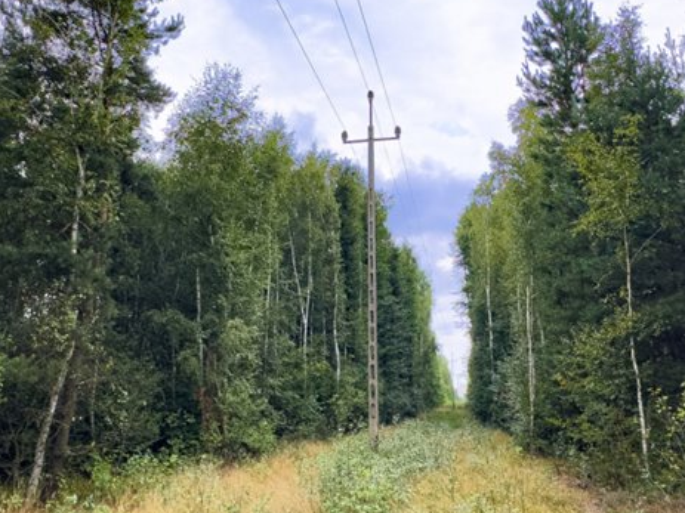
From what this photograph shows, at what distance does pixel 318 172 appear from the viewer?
83.0ft

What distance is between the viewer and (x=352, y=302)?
3139cm

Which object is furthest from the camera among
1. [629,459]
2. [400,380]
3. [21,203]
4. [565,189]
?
[400,380]

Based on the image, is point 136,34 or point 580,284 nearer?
point 136,34

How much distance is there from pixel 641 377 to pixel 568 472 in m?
3.24

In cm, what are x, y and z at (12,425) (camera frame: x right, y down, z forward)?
(-749, 376, 1181)

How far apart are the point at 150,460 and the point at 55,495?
2.75 m

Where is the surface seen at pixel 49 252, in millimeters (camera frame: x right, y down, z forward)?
(-6313, -140, 11102)

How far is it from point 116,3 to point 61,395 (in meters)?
8.92

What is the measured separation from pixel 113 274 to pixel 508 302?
19.4m

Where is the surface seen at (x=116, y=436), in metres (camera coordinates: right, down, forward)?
(-5.93, 4.64, 13.70)

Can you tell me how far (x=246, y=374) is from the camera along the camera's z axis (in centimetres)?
1762

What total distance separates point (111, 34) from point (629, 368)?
49.2 feet

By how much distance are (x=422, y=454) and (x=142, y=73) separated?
12.2 meters

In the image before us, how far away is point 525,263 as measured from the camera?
20.9 metres

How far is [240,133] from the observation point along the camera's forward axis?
1826cm

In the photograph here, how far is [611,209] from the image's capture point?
13.5 metres

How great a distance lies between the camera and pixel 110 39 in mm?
11684

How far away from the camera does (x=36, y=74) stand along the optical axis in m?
11.3

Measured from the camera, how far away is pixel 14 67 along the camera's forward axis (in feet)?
36.8

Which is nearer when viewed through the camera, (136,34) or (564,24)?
(136,34)

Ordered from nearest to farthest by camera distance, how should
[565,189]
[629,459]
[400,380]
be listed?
[629,459] < [565,189] < [400,380]

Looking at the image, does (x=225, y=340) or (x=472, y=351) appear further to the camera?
(x=472, y=351)
